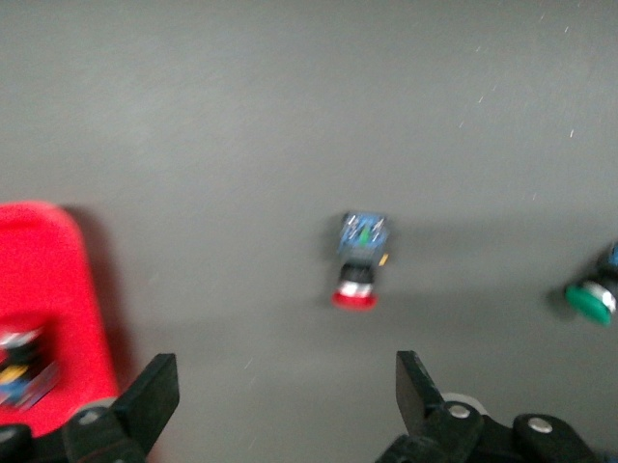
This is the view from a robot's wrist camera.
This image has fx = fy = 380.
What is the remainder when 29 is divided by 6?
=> The remainder is 5.
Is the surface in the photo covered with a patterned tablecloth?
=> No, it's plain grey.
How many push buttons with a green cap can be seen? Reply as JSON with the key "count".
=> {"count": 1}
Depth reading at the red tray seen at (48, 280), in inches?
=> 13.1 inches
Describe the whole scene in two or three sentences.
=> A plain grey surface is seen from above, with black gripper fingers reaching in at the bottom edge. A red-capped button component lies near the middle, and a similar one with a green cap is at the right edge. On the left is a bright red, tray-like object with another small component on it.
